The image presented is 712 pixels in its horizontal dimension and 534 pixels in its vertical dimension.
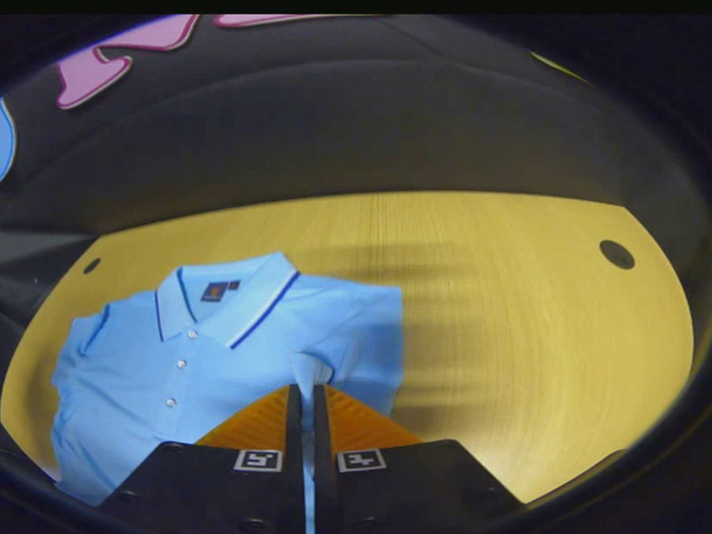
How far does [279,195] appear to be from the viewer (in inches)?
15.96

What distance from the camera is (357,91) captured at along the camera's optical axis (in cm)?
23.5

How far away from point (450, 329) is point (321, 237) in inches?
7.88

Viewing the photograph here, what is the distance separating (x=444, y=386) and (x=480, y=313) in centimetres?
8.3

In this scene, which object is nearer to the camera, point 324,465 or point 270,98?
point 324,465

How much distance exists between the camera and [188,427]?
0.559ft

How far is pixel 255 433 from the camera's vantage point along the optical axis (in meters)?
0.078

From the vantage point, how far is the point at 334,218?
369mm

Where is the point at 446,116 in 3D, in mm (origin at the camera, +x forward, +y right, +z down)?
(260, 112, -193)

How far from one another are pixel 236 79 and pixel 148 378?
37.4cm

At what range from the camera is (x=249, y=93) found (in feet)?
0.735

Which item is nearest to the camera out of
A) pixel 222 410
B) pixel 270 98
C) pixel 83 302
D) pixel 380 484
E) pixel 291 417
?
pixel 380 484

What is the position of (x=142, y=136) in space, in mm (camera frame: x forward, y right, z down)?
(242, -265, -204)

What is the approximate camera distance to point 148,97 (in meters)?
0.190

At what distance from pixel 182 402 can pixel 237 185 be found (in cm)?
34.6

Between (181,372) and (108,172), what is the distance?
0.380 metres

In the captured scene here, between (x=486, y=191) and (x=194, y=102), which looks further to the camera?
(x=486, y=191)

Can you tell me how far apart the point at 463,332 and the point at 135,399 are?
0.337 metres

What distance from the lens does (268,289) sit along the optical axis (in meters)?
0.270

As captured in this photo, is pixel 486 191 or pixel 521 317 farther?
pixel 486 191

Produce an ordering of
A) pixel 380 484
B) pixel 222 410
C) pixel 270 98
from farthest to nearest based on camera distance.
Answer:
pixel 270 98 > pixel 222 410 > pixel 380 484

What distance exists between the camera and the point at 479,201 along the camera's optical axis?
14.19 inches

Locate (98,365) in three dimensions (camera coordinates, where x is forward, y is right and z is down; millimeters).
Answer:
(214, -321, 143)
